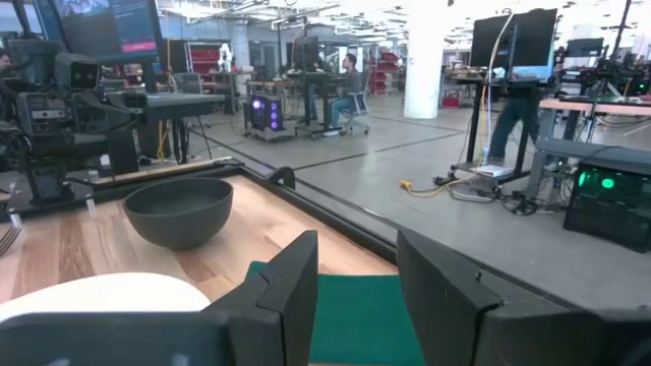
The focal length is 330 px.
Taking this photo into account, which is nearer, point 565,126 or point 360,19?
point 565,126

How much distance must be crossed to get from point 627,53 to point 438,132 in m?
2.22

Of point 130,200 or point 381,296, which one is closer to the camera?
point 381,296

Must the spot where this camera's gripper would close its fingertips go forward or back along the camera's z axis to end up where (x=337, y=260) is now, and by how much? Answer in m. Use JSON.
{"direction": "forward", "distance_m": 0.339}

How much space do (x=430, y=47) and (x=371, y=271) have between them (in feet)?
16.51

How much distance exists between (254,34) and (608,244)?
4725 millimetres

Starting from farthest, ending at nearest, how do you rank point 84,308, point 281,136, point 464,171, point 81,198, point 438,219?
point 281,136, point 464,171, point 438,219, point 81,198, point 84,308

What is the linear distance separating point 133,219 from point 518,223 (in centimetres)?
248.5

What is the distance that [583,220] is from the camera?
2.16m

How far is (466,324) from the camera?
0.06 meters

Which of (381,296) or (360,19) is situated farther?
(360,19)

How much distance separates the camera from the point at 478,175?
3033 millimetres

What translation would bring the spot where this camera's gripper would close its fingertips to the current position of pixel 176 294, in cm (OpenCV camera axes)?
(-17.5, 10.2, 25.1)

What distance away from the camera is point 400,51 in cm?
518.7

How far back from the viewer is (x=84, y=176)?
0.73 m

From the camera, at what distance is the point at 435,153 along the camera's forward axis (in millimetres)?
3908

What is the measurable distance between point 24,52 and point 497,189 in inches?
117.27

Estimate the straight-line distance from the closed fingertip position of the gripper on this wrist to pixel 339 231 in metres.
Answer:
0.42

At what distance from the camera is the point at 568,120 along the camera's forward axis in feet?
8.08

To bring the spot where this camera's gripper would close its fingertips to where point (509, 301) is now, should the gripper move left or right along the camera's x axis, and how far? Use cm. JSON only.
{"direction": "right", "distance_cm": 2.4}

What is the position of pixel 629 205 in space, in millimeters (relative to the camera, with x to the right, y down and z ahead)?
(1828, 129, 1968)

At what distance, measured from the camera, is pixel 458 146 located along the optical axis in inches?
162.10

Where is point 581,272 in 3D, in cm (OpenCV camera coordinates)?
(138.5, 48.1, 177.0)

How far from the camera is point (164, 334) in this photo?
0.04 meters

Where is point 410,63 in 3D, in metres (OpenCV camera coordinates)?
(1.260, -1.814, 4.921)

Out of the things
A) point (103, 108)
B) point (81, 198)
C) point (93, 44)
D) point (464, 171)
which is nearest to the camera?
point (103, 108)

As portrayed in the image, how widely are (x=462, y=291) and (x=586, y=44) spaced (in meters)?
3.55
